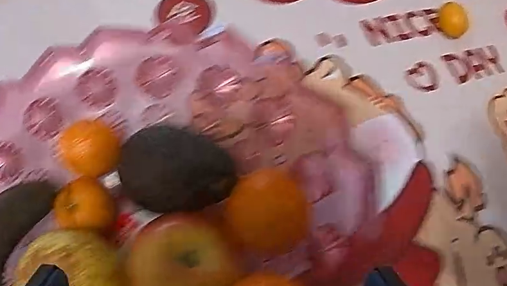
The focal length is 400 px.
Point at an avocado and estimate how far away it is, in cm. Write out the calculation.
Pixel: (172, 169)
Edge pixels: (118, 169), (235, 169)
Size in the image = 235 - 118 = 117 px
Actual size ≈ 6.8 cm
Depth = focal length · actual size / size in the image = 400 · 6.8 / 117 = 23.2 cm
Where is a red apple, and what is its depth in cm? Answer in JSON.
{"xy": [182, 265], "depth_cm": 19.5}
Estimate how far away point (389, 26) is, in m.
0.318
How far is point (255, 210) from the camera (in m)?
0.197
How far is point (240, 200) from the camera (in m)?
0.201
